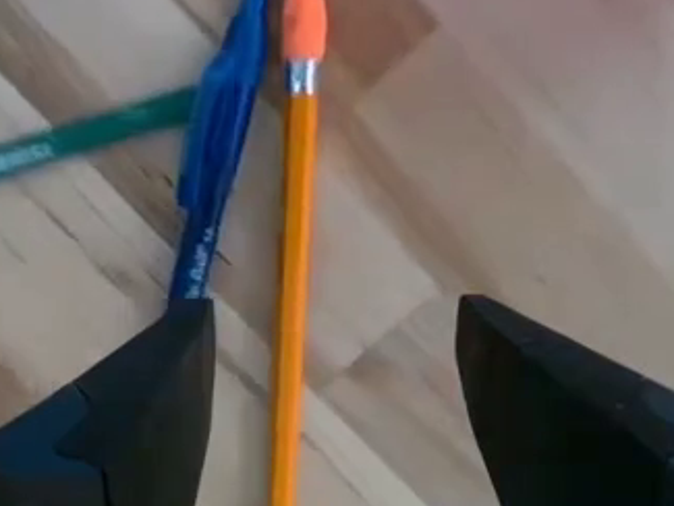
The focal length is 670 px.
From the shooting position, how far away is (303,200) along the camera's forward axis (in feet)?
0.553

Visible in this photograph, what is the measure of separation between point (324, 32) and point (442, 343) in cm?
8.5

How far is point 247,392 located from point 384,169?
70 mm

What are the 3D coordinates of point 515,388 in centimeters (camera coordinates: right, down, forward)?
(2.2, 1.7, 8.9)

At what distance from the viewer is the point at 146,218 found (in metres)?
0.170

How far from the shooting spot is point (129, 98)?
163mm

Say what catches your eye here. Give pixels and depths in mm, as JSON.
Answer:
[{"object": "green pen", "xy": [38, 146], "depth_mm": 163}, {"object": "orange pencil", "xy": [293, 268], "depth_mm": 172}, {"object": "blue pen", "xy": [222, 125], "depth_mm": 161}]

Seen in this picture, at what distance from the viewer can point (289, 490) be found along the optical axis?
0.188m

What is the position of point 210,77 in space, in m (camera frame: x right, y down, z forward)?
(-0.030, -0.042, 0.157)

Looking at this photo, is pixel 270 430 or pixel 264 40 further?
pixel 270 430

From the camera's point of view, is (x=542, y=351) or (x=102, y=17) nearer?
(x=542, y=351)

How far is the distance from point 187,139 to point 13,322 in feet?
0.229

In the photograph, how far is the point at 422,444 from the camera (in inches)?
7.40

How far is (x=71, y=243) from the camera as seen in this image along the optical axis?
17.1 cm

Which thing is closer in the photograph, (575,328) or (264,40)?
(264,40)

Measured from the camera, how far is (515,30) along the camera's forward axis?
164 millimetres

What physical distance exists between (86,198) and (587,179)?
0.127 m

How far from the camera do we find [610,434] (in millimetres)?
70
